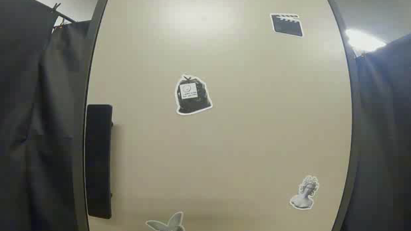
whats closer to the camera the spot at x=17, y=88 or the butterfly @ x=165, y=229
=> butterfly @ x=165, y=229
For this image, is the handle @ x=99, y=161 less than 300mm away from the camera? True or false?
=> True.
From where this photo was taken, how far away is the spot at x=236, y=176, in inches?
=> 9.3
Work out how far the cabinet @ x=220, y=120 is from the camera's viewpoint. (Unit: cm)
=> 24.3
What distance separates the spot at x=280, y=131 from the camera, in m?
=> 0.244
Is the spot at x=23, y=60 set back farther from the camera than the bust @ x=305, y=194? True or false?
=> True.
